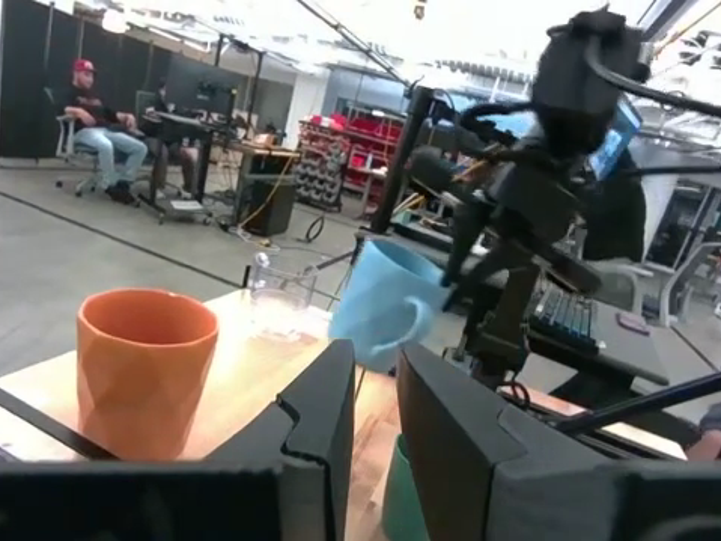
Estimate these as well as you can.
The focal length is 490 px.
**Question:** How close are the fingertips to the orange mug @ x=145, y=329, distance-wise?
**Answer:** 26.9 cm

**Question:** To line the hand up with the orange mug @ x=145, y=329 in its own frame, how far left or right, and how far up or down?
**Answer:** 14.1 cm to the left and 9.5 cm down

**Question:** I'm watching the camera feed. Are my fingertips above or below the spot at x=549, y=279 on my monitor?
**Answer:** below

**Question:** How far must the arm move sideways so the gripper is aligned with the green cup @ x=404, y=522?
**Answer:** 6.0 cm to the right

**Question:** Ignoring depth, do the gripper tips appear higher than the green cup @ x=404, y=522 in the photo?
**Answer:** yes

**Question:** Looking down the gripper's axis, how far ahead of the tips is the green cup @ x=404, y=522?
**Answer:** 27.5 cm

